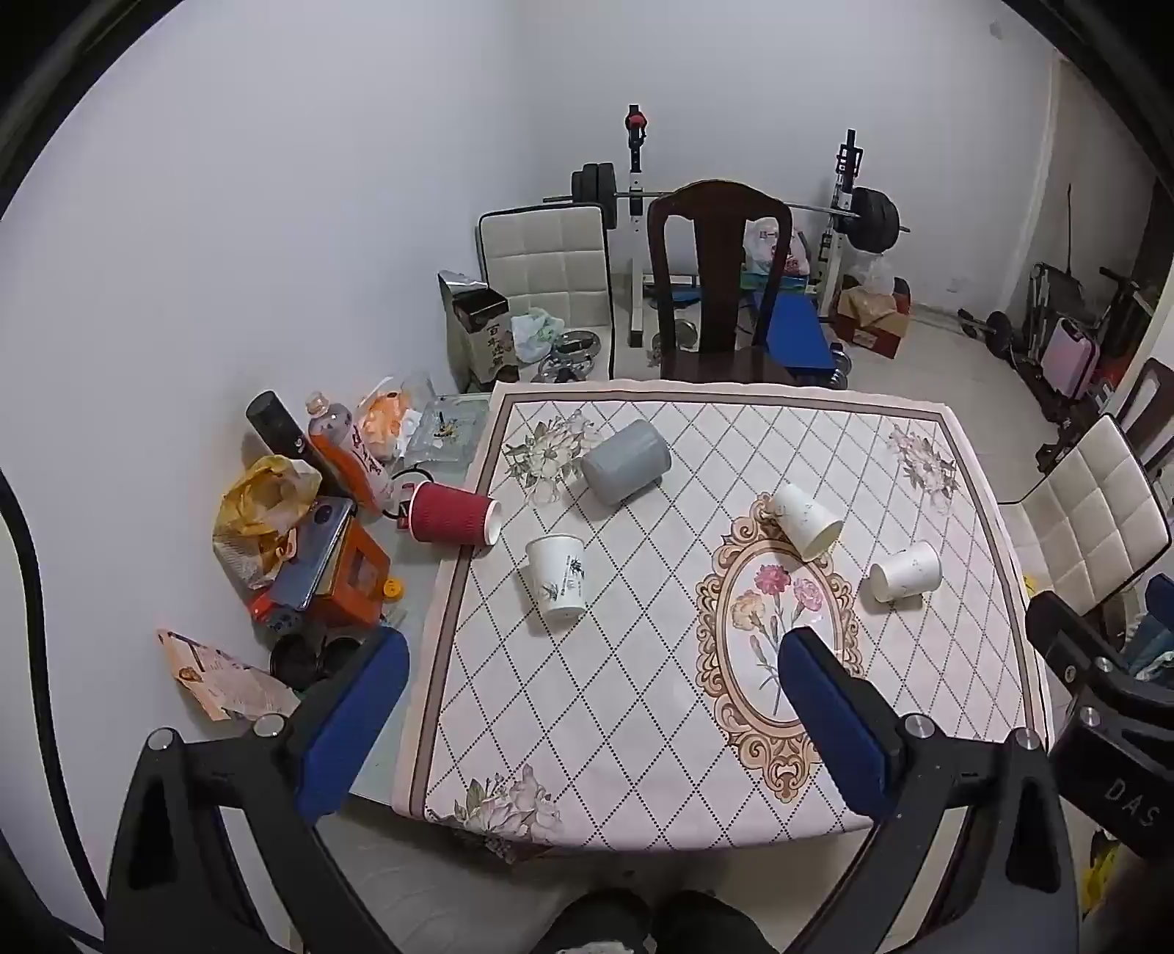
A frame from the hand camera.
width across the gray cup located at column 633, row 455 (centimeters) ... 7.9
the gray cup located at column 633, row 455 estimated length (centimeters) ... 12.0
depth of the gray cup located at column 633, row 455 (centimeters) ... 59.5
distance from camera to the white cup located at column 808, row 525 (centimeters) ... 52.2
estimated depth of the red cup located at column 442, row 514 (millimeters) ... 572
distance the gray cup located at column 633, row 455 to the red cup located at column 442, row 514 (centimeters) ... 26.5
